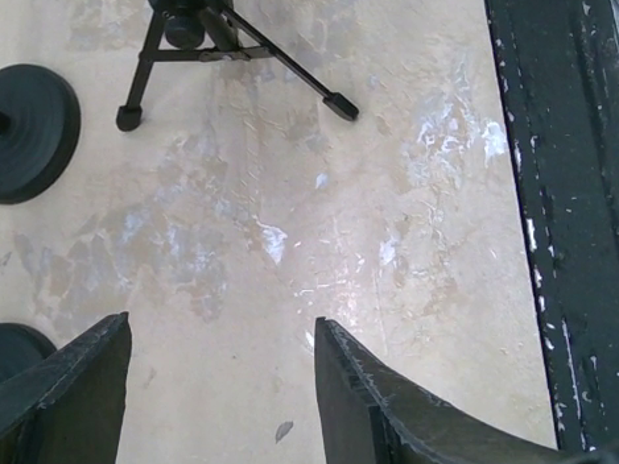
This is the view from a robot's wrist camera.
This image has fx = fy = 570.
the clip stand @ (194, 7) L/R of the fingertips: left
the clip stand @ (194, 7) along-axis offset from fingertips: 21cm
